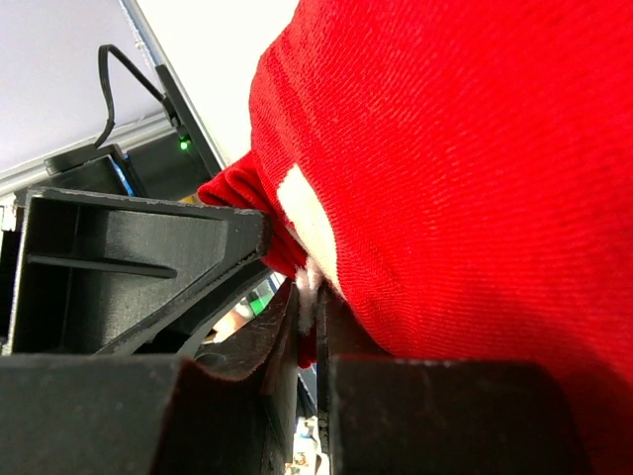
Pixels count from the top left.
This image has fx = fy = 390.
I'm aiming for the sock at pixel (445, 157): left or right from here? right
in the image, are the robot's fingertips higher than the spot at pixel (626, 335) yes
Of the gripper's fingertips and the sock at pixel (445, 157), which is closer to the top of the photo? the sock at pixel (445, 157)
